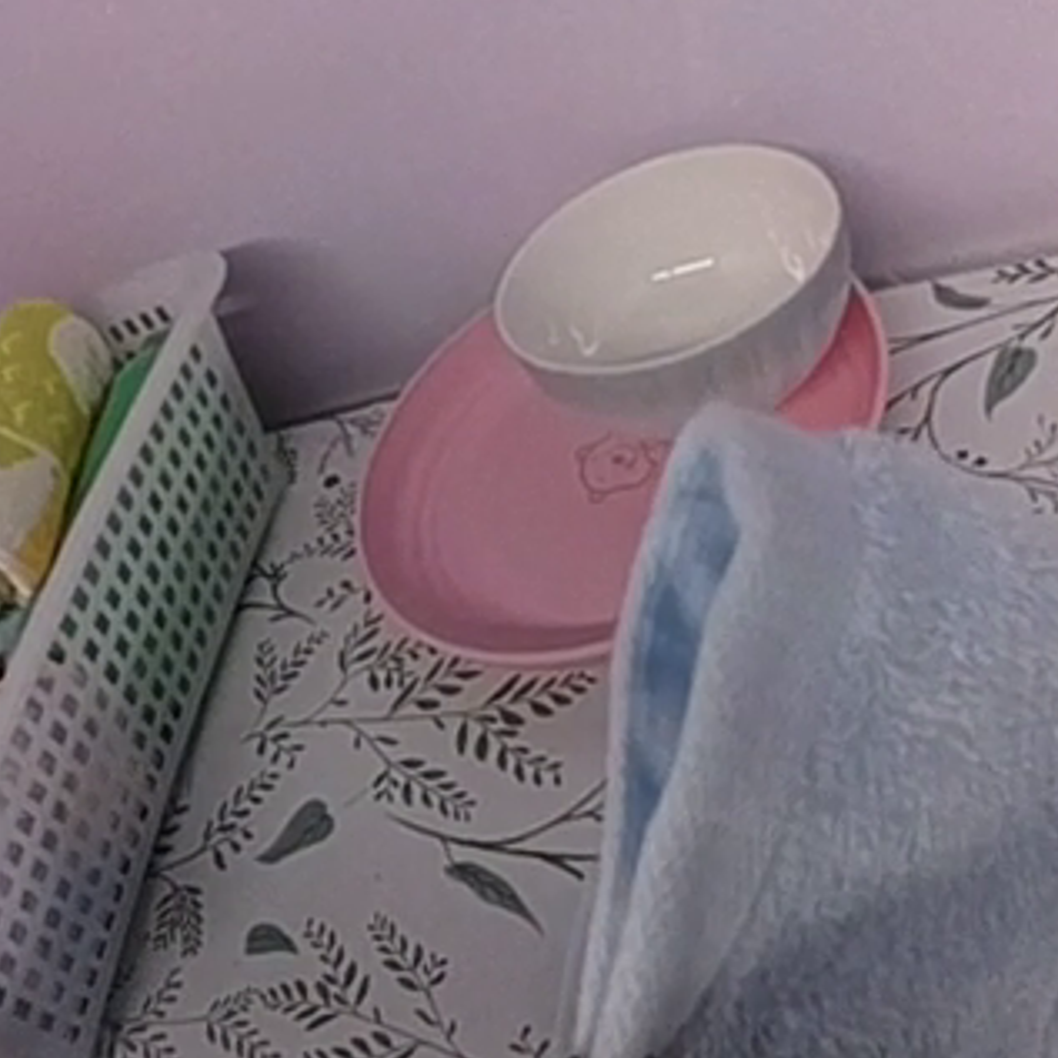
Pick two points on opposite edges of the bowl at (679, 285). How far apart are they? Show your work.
Physical size ≈ 11.7 cm
Edge pixels: (496, 320), (848, 257)
Size in the image = √((848 - 496)² + (320 - 257)²) = 358 px
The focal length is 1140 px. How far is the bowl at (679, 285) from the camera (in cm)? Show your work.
Distance = focal length × physical size / size in the image = 1140 × 11.7 / 358 = 37.3 cm
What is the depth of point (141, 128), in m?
0.419
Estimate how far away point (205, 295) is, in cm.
40.4
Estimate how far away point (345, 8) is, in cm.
36.8
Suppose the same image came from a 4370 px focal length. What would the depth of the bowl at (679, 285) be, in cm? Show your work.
Distance = focal length × physical size / size in the image = 4370 × 11.7 / 358 = 142.8 cm
